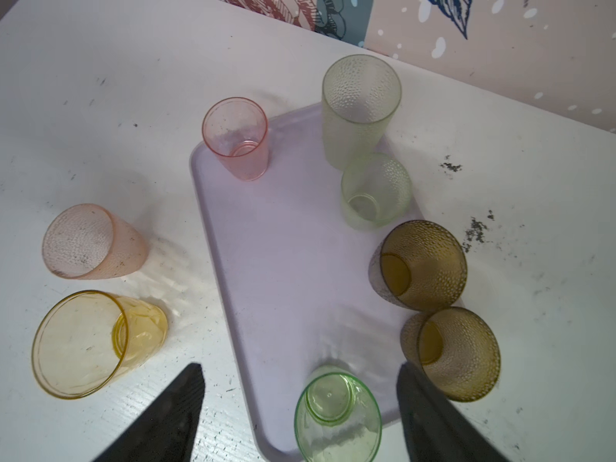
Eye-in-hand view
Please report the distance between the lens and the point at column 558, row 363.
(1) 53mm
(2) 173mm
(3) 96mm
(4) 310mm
(4) 310mm
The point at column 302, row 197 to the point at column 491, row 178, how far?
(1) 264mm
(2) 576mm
(1) 264mm
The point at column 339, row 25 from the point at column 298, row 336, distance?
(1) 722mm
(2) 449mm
(2) 449mm
